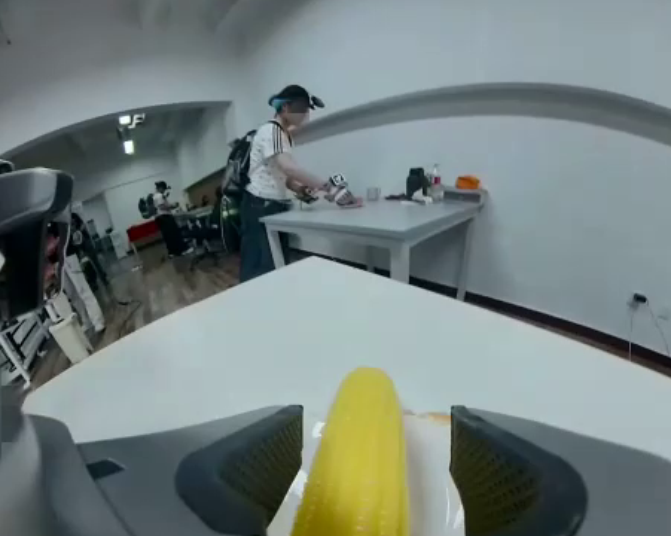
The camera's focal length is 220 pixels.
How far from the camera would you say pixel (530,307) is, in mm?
~1192 millimetres
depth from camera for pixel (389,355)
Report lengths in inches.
~8.3 inches
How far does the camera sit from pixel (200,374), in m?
~0.214 metres
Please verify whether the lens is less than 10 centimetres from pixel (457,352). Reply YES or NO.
NO
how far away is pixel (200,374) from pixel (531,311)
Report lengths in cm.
~179.5 centimetres
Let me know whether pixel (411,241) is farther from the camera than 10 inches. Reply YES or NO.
YES
